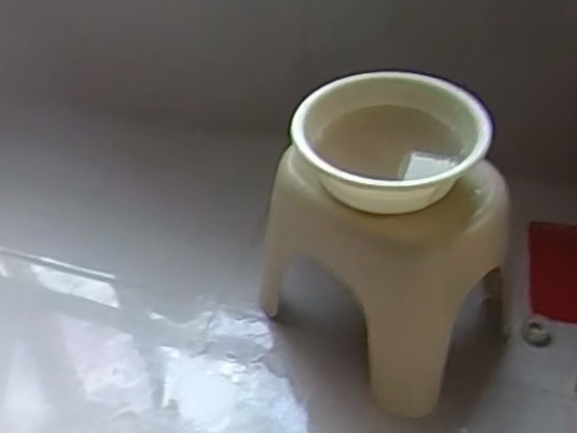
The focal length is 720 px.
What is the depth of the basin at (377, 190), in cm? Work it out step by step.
Endpoints: (289, 136), (492, 136)
Actual size ≈ 25.5 cm
Apparent size = 492 − 289 = 203 px
Distance = focal length × actual size ÷ apparent size = 720 × 25.5 ÷ 203 = 90.4 cm
